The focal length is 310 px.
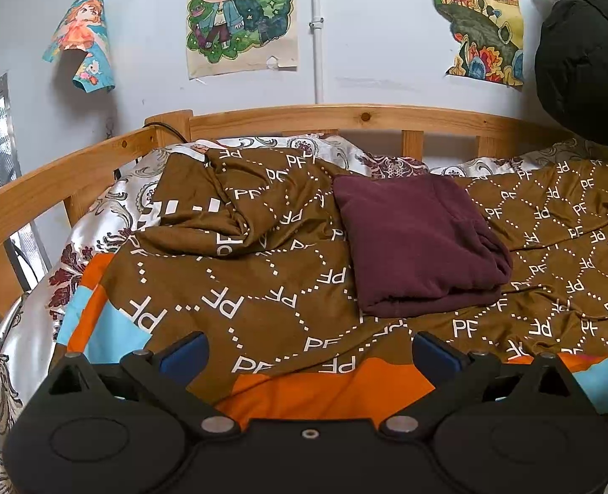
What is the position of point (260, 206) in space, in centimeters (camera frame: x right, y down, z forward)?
(-5.0, -4.6, 35.4)

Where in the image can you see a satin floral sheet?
(21, 347)

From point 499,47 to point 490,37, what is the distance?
0.04 metres

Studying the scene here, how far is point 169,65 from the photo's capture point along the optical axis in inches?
24.65

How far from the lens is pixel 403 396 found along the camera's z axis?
22.5 cm

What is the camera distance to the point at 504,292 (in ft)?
1.16

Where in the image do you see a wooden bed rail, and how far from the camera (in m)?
(307, 116), 0.631 m

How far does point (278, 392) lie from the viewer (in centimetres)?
23.3

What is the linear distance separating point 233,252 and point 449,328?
0.816ft

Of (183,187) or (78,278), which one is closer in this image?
(78,278)

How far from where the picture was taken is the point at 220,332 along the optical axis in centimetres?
26.2

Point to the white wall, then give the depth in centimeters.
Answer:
(391, 32), 58.8 centimeters

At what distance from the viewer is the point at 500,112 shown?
64.4cm

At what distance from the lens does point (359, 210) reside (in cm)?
42.0

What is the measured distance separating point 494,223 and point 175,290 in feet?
1.51

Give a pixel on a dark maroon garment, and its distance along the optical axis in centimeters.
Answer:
(421, 242), 35.1 centimeters

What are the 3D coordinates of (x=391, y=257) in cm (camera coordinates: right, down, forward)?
(9.5, 1.1, 33.6)

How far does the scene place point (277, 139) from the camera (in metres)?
0.59

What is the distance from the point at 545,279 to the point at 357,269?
291 millimetres

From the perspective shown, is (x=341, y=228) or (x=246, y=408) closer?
(x=246, y=408)

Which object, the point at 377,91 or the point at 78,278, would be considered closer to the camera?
the point at 78,278
